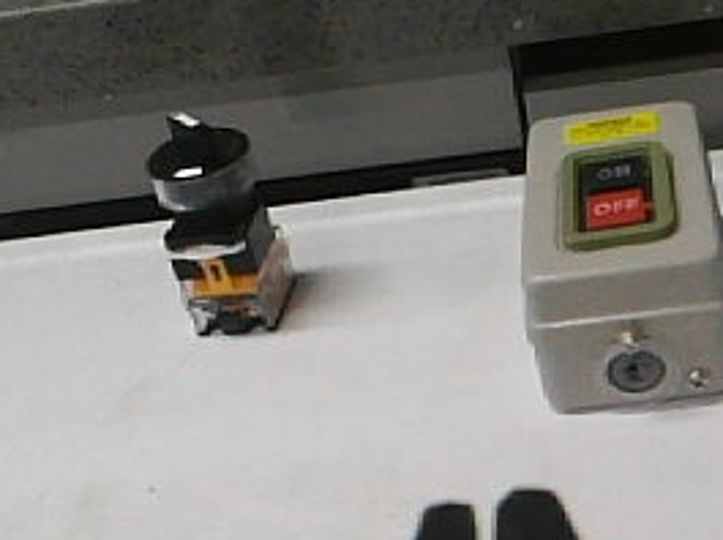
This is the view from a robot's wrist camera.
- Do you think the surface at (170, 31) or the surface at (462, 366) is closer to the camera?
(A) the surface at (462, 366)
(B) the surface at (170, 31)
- A
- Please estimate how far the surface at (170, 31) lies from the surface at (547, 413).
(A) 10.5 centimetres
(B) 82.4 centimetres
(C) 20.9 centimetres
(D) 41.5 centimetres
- C
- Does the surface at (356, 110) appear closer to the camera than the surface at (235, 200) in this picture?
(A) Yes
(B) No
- B
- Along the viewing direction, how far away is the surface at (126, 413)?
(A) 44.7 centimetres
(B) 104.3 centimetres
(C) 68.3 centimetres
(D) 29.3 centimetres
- A
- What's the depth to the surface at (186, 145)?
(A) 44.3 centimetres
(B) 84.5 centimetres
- A
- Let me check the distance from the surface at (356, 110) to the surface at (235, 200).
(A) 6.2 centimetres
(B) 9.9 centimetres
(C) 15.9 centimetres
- B
